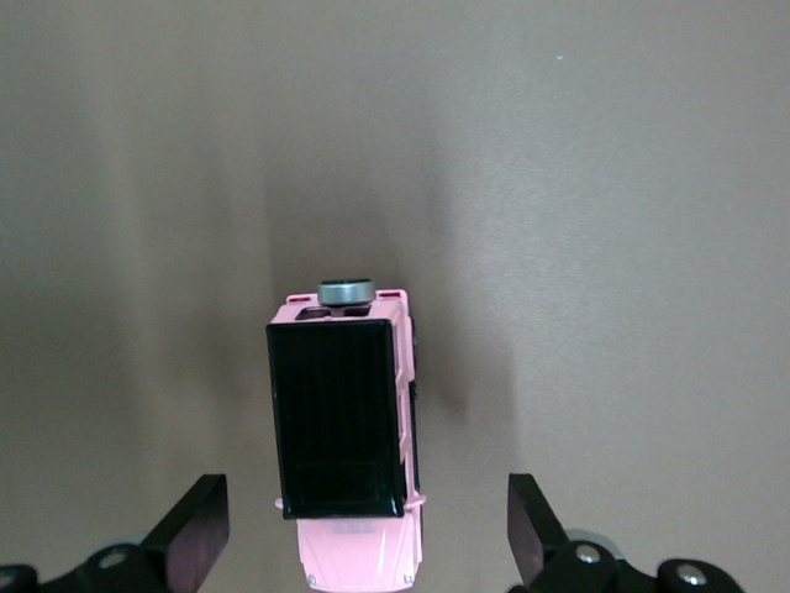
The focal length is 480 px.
How far laterally do the gripper fingers have to travel to be aligned with the pink jeep toy?
0.9 cm left
How far does the pink jeep toy lie from the point of view of this shot?
15.8 cm
In the gripper's camera frame: up or down to point at the pink jeep toy?
up
